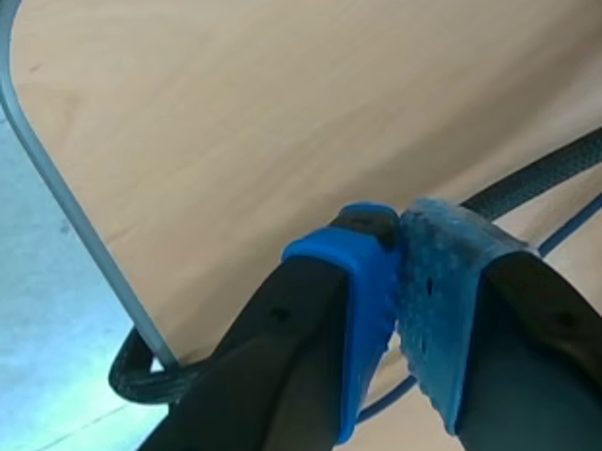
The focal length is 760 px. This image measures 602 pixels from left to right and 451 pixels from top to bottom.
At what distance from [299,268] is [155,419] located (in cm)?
117.7

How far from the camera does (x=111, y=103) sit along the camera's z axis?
0.309m

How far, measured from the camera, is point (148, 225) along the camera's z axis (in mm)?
326

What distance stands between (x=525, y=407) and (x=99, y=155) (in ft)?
0.830

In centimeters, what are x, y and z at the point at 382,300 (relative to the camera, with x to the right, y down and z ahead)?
(1.3, 1.2, 12.2)

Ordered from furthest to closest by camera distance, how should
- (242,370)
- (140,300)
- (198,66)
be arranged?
(140,300) → (198,66) → (242,370)

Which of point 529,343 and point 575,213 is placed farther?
point 575,213

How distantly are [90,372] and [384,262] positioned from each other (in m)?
1.134

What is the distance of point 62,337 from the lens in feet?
3.798

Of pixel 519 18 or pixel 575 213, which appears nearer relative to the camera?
pixel 519 18

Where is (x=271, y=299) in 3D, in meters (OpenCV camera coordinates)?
(-0.004, 0.009, 0.098)

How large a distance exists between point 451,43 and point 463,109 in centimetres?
2.9

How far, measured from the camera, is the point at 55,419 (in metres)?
1.198

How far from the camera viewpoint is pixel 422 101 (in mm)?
323

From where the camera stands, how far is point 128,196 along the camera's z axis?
0.321 metres

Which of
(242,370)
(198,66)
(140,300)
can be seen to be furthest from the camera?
(140,300)

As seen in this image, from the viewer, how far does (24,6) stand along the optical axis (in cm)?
29.4

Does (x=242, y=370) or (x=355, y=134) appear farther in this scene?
(x=355, y=134)

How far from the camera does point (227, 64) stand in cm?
30.9

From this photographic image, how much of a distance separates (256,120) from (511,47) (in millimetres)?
113

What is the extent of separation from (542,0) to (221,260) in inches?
6.95

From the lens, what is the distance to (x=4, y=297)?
113.0 centimetres

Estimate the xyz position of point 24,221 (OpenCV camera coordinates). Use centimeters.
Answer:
(-39.3, -0.6, 109.8)
